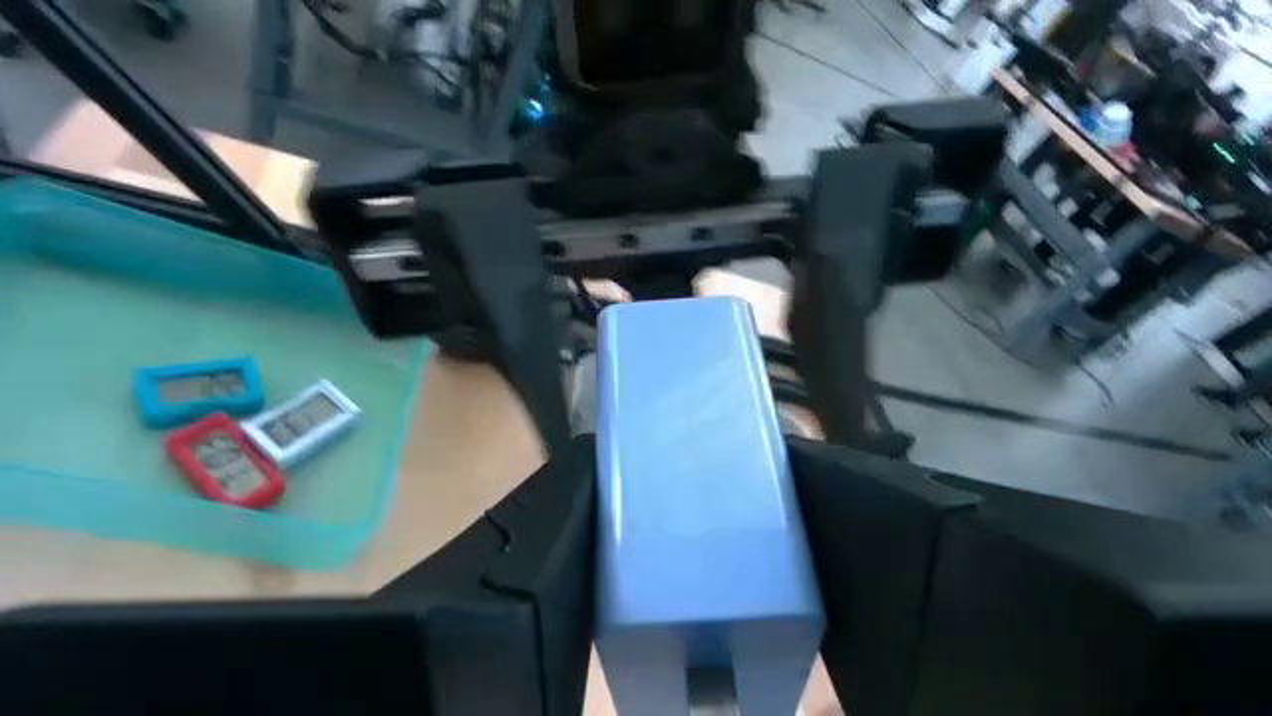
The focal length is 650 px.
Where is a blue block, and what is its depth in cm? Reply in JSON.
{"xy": [708, 603], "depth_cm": 7.3}
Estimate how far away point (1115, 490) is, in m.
2.597
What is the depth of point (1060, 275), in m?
3.157
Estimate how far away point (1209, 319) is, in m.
4.308
